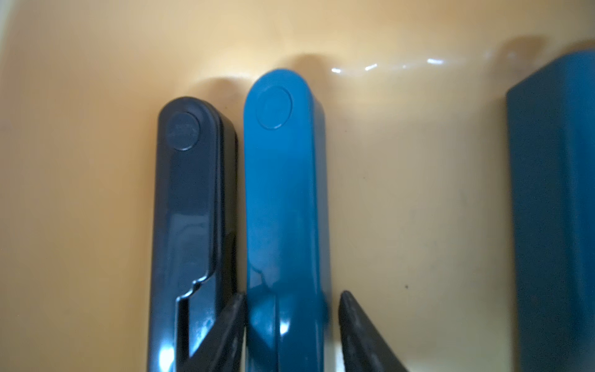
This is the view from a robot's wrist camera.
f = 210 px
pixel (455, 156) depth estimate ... 3.7 inches
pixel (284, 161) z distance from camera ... 3.3 inches
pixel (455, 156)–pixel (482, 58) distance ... 1.6 inches
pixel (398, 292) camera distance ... 3.8 inches
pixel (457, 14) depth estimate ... 3.4 inches
